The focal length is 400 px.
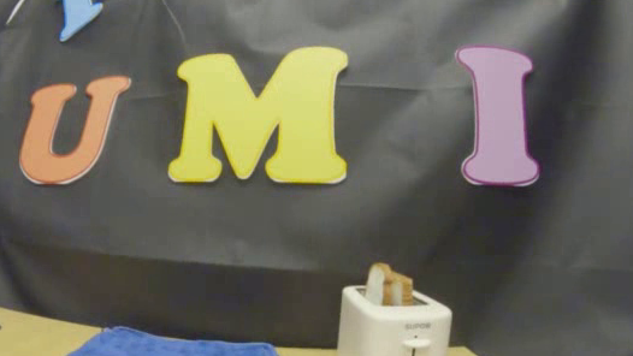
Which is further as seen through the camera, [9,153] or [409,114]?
[9,153]

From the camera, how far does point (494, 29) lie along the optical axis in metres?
0.685

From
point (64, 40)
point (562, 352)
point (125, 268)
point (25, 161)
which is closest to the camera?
point (562, 352)

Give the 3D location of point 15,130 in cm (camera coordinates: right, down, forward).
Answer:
(-79.6, -18.3, 80.5)

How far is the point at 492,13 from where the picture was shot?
2.283 feet

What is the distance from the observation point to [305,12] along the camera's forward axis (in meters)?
0.790

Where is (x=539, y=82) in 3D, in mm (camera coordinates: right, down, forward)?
(419, -222, 632)

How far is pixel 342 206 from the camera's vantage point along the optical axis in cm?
67.5

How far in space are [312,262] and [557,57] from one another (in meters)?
0.668

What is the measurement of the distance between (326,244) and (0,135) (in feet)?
3.068

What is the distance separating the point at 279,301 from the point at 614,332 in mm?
658

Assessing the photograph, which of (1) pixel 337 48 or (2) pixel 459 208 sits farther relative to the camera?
(1) pixel 337 48

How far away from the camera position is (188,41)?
0.809 metres

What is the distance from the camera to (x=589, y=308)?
54.6 cm

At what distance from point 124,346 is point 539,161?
0.824 metres

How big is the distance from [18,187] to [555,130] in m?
1.178

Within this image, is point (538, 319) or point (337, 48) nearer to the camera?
point (538, 319)

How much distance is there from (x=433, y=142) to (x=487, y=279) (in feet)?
0.962

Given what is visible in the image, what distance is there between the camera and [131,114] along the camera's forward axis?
78.2 centimetres

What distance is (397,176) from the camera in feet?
2.181

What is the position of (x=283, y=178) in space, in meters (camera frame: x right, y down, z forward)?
(-0.060, 0.001, 0.703)

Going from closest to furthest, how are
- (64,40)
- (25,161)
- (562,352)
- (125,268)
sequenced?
(562,352), (125,268), (25,161), (64,40)

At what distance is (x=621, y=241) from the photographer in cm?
54.3
